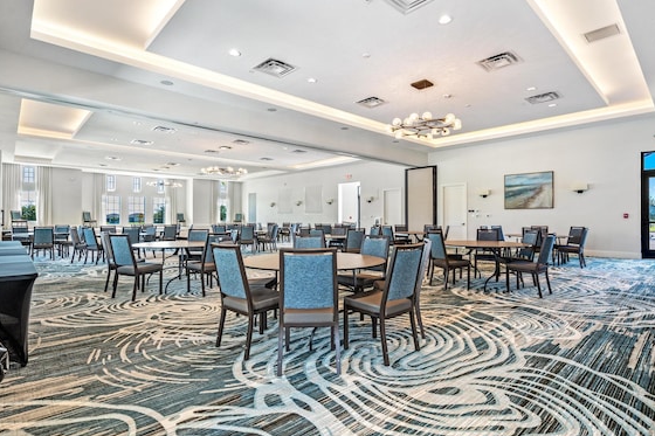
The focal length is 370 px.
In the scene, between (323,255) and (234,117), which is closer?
(323,255)

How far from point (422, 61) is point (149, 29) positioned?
392 centimetres

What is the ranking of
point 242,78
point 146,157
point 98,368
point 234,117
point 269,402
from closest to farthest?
point 269,402 → point 98,368 → point 242,78 → point 234,117 → point 146,157

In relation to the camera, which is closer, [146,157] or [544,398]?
[544,398]

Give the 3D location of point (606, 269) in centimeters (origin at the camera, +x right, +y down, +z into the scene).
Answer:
(557, 103, 734)

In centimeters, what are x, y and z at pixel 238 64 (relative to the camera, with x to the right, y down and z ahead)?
(-141, -242, 604)

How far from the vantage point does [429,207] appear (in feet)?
42.0

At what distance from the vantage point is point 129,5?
4541 millimetres

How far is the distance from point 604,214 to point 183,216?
18.2 m

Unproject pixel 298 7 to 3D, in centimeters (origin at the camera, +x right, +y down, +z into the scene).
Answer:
(-33, -245, 446)

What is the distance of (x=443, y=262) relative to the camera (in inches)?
219

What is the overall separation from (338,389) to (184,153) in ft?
40.8

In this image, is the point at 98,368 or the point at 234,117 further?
the point at 234,117

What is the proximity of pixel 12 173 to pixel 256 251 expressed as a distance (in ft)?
38.9

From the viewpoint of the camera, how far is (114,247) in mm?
5276

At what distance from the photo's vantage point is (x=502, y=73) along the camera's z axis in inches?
249

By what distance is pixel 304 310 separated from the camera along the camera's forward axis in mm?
2668

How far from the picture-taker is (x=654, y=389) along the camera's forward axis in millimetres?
2295

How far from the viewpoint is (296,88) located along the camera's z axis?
7.13 m

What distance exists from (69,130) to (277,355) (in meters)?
10.5

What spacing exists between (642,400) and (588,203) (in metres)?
9.00

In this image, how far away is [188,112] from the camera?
23.6 feet

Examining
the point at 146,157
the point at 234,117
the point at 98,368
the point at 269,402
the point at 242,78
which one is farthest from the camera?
the point at 146,157
